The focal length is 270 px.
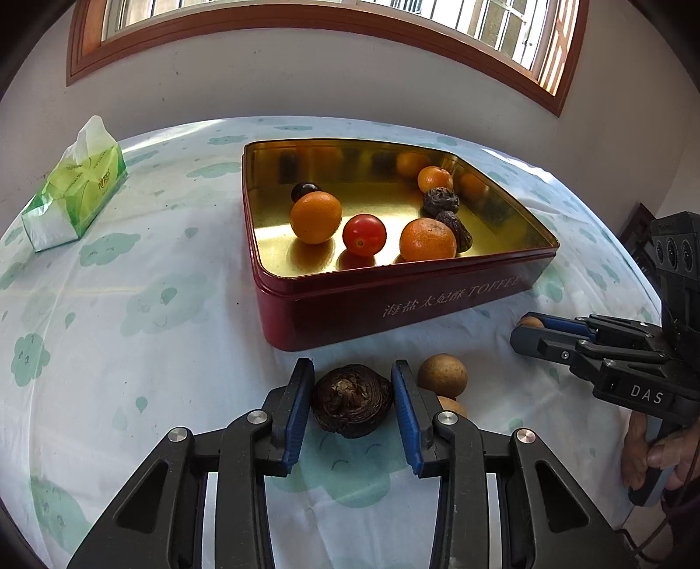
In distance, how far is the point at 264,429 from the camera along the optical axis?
0.241ft

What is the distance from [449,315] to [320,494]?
0.13 metres

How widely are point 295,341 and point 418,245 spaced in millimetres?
102

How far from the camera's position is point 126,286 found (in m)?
0.14

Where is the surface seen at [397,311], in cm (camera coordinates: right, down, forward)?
(2.4, 0.8, 13.9)

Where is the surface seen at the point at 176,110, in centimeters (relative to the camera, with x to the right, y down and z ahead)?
(-41.8, -44.4, 42.4)

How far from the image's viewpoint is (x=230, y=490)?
48mm

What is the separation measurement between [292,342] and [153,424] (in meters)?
0.08

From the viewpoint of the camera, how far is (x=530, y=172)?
553mm

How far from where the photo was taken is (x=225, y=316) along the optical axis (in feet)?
0.46

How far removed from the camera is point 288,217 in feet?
0.68

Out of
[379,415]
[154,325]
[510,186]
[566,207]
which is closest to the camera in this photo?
[379,415]

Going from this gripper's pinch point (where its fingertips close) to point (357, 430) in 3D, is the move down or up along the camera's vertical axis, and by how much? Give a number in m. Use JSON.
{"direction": "down", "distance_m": 0.021}

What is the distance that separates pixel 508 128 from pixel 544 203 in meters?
0.45

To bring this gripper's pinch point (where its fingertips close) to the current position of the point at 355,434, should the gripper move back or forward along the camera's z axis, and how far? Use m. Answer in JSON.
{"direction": "back", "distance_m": 0.027}

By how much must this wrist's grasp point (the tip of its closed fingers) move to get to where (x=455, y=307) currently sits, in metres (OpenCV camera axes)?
(0.067, -0.028, 0.034)

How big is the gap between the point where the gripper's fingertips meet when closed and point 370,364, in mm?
12

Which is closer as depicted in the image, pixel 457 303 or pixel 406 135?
pixel 457 303

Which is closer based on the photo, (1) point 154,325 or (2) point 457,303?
(1) point 154,325

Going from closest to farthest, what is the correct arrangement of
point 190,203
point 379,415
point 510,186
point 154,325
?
point 379,415 → point 154,325 → point 190,203 → point 510,186

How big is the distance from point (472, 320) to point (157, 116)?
29.78 inches

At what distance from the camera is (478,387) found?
13.6 cm

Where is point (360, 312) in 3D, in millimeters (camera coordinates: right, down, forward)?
(4, 8, 127)

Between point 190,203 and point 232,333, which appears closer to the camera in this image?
point 232,333

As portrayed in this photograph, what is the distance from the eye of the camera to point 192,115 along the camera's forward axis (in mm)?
451

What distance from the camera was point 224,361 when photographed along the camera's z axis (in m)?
0.12

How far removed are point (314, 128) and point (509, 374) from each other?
1.502 ft
